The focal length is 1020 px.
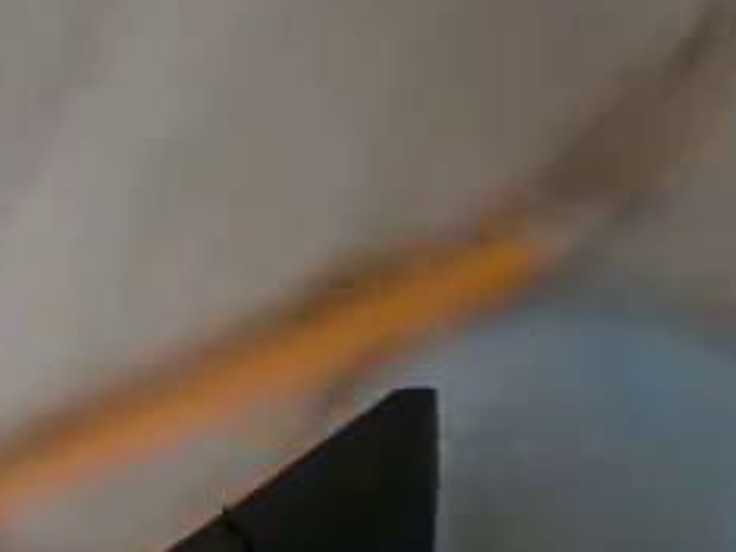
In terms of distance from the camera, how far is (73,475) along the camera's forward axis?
0.17 meters

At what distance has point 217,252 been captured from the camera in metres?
0.13

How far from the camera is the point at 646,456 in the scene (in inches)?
5.68

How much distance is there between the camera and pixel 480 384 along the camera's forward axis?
0.14m

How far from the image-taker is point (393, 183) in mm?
116

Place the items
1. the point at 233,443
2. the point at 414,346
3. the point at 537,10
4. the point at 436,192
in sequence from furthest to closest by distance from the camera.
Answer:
the point at 233,443, the point at 414,346, the point at 436,192, the point at 537,10

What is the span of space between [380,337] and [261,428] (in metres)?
0.03

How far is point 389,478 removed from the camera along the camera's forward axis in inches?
3.31

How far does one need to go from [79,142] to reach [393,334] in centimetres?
4.7

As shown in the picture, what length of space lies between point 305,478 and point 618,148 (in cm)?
5.1

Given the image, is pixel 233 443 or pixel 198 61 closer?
pixel 198 61

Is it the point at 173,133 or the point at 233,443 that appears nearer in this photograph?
the point at 173,133

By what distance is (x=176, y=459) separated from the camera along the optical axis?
16.9 cm

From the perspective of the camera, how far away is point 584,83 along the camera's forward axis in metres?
0.10

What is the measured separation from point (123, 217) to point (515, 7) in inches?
2.10

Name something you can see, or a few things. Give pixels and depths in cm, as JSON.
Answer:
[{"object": "orange pencil", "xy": [158, 415], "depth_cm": 15.7}]

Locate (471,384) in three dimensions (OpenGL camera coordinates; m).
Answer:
(0.015, -0.015, -0.145)

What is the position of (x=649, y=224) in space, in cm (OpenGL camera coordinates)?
(3.4, 0.6, -11.8)
